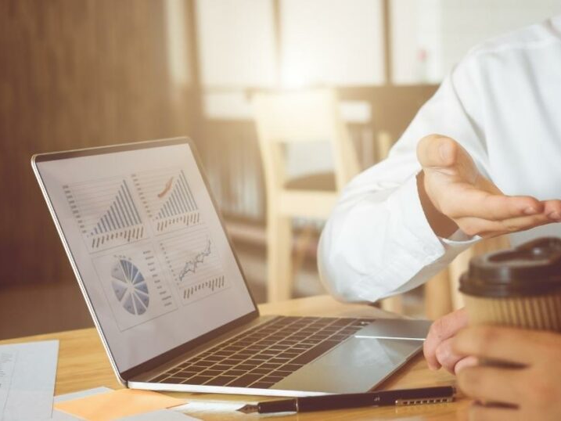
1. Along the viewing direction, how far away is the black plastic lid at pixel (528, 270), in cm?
~68.4 cm.
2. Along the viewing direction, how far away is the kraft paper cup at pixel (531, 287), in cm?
~68.9 cm.
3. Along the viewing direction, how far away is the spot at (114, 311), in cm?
~104.1 cm.
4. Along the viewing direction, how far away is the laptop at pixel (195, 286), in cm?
~113.9 cm.
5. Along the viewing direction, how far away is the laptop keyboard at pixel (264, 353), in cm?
~107.0 cm.
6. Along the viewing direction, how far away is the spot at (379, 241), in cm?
~132.7 cm.
